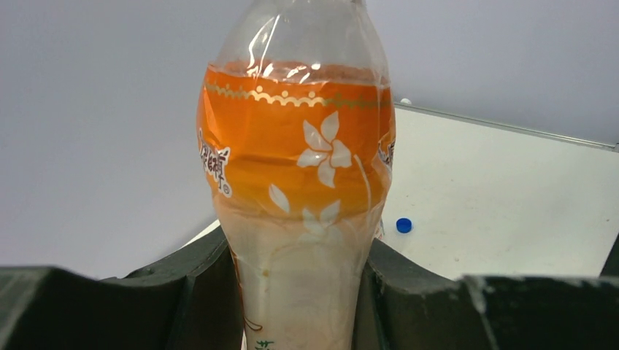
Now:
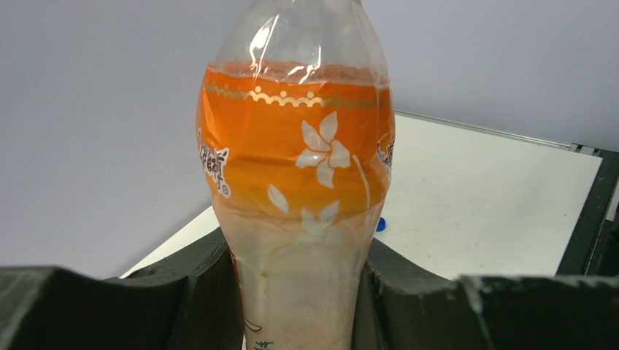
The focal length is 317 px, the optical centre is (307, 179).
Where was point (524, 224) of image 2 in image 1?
[559, 228]
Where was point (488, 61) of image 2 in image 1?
[521, 57]
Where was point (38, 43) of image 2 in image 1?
[75, 51]
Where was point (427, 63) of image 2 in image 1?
[454, 59]
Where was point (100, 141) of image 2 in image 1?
[131, 142]
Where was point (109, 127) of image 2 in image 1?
[140, 130]
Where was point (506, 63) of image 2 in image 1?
[540, 59]
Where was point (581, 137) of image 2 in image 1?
out of view
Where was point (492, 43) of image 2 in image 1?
[525, 38]
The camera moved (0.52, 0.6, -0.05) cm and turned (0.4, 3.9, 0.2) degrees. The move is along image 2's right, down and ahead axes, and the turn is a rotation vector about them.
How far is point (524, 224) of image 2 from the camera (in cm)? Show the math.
Match in image 1: (559, 228)
Lens distortion: small
Corrected for the turn = (559, 228) rotated by (-0.4, -3.9, -0.2) degrees = (526, 227)
Disparity in y = 227 - 224 = 3 px, too small to triangulate
Depth by eye: about 58.2 cm
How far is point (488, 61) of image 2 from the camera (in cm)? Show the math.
Match in image 1: (521, 57)
Lens distortion: small
Corrected for the turn = (521, 57) rotated by (-0.4, -3.9, -0.2) degrees = (490, 64)
Disparity in y = 64 - 61 = 3 px, too small to triangulate
Depth by eye: about 75.8 cm
